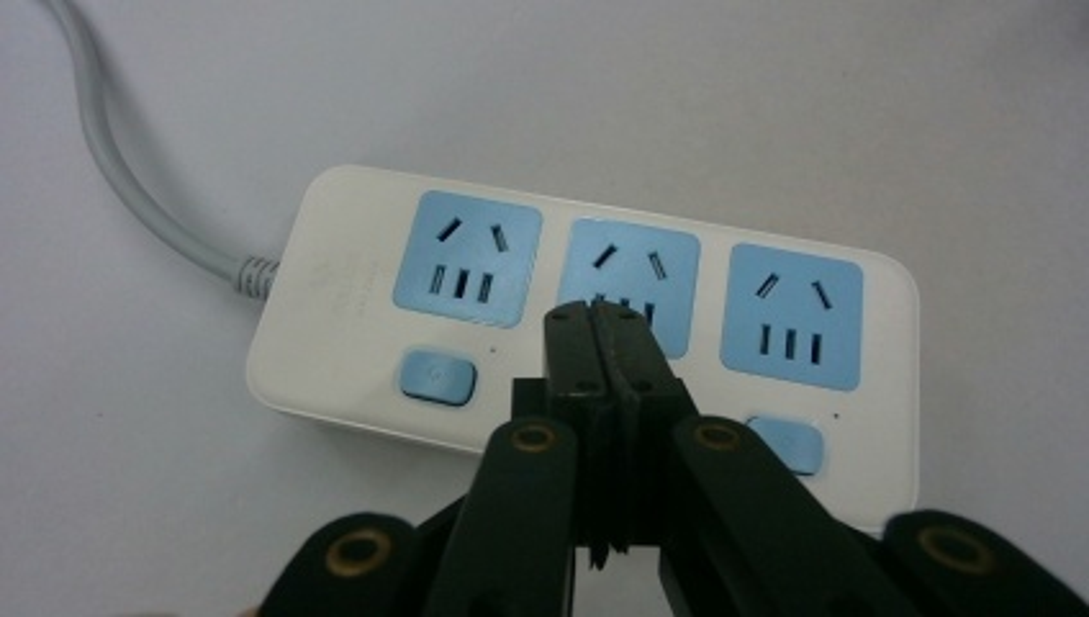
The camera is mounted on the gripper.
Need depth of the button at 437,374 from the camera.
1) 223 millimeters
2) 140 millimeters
2

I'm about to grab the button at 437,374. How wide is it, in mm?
11 millimeters.

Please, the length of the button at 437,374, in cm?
1.9 centimeters.

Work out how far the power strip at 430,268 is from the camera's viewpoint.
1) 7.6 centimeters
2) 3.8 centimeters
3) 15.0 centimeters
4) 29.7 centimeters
3

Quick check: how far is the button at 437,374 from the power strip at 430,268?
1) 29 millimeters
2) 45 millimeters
1

